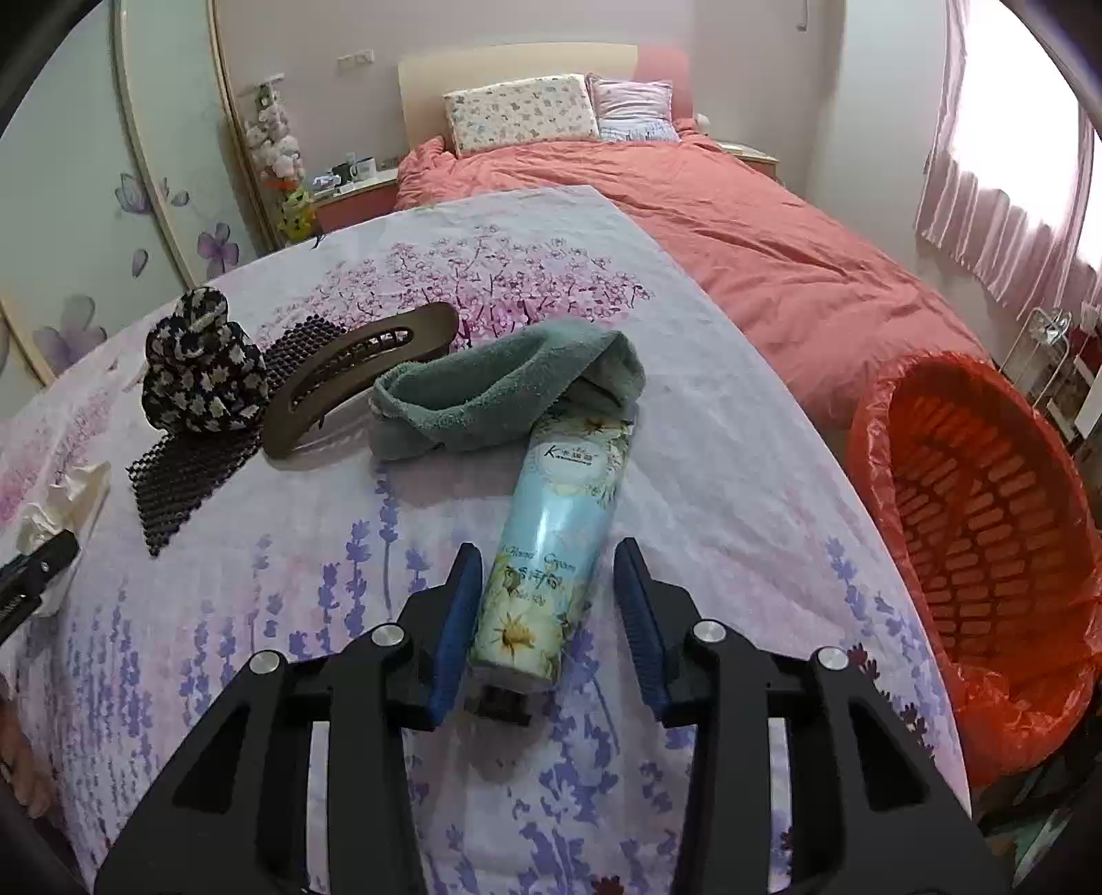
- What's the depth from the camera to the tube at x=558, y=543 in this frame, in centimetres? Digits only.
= 10.6
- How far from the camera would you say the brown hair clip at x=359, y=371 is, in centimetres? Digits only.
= 15.9
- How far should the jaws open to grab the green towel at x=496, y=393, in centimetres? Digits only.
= 3.7
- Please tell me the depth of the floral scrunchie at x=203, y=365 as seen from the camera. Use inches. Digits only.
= 5.6
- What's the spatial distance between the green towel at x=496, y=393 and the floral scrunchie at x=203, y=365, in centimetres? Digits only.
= 14.2
